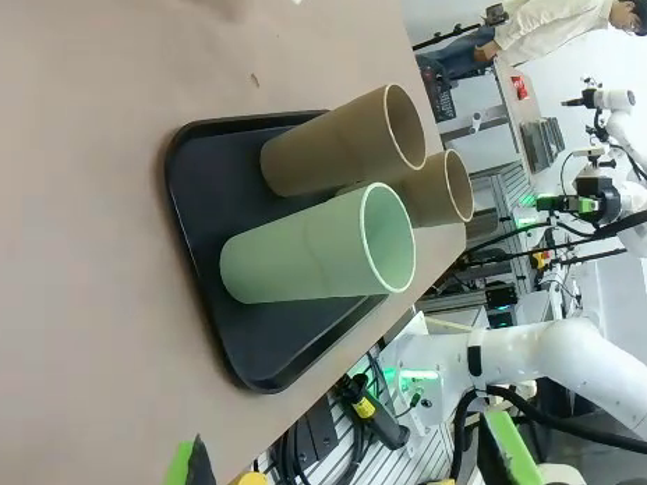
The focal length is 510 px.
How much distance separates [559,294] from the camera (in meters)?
2.440

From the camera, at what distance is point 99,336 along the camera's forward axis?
33.8 centimetres

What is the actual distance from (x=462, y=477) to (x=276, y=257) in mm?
924

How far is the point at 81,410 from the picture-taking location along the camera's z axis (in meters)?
0.311

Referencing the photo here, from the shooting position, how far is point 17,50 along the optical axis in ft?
1.018

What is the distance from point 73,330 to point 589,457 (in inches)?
158.94

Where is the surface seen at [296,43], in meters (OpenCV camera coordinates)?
(-0.038, -0.262, 0.634)

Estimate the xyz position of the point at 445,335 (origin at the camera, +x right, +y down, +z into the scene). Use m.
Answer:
(0.240, 0.184, 0.969)

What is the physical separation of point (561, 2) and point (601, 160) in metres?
1.554

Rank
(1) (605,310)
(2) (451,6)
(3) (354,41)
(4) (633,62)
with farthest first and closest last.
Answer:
(2) (451,6), (4) (633,62), (1) (605,310), (3) (354,41)

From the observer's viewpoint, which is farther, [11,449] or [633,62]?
[633,62]

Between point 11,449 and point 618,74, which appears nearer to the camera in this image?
point 11,449

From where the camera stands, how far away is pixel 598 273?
7.602ft

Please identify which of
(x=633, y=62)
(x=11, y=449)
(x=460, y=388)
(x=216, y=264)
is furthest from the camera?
(x=633, y=62)

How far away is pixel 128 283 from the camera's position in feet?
1.214

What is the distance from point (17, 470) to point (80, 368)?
0.286ft

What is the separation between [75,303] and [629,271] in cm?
250.9

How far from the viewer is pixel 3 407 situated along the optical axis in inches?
10.40

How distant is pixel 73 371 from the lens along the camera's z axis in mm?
314

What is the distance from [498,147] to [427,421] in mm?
2320

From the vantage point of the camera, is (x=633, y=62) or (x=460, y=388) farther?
(x=633, y=62)

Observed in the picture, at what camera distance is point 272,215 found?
528mm

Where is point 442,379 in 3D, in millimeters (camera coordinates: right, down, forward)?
(227, 264, 927)
